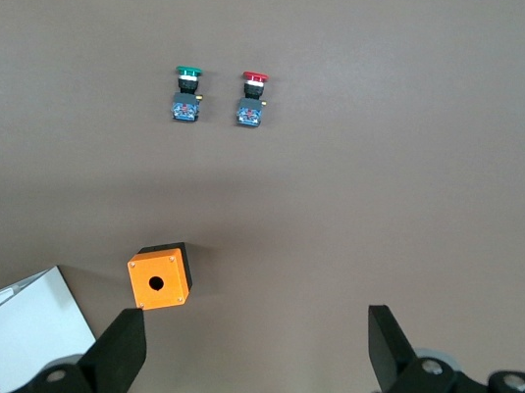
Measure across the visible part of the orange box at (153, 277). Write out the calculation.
Actual size ≈ 8.4 cm
Edges: (131, 282), (188, 271)
Size in the image = √((188 − 131)² + (282 − 271)²) = 58 px
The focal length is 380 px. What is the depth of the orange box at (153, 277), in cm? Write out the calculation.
Distance from the camera = focal length × actual size / size in the image = 380 × 8.4 / 58 = 55.0 cm
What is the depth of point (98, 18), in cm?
56.6
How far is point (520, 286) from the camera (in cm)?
64.8
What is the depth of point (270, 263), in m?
0.631
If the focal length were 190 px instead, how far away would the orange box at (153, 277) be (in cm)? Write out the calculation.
Distance from the camera = focal length × actual size / size in the image = 190 × 8.4 / 58 = 27.5 cm
